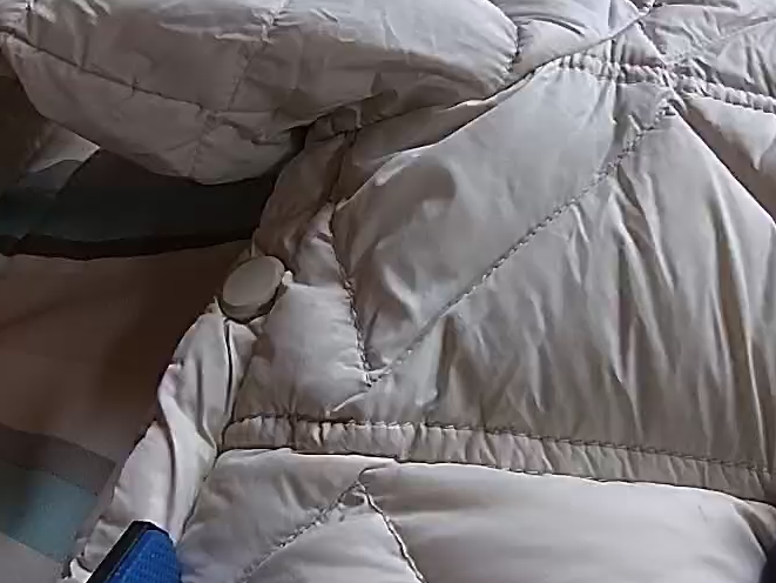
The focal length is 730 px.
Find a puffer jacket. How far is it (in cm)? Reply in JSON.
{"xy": [710, 276], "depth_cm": 10.8}
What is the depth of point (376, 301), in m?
0.12
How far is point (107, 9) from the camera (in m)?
0.12
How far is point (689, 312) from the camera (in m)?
0.11
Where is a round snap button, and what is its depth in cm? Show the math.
Pixel: (255, 288)
Edges: (231, 317), (271, 258)
Apparent size = sqrt((271 - 231)^2 + (317 - 258)^2) = 71 px
Actual size ≈ 1.3 cm
Distance from the camera = focal length * actual size / apparent size = 730 * 1.3 / 71 = 13.4 cm
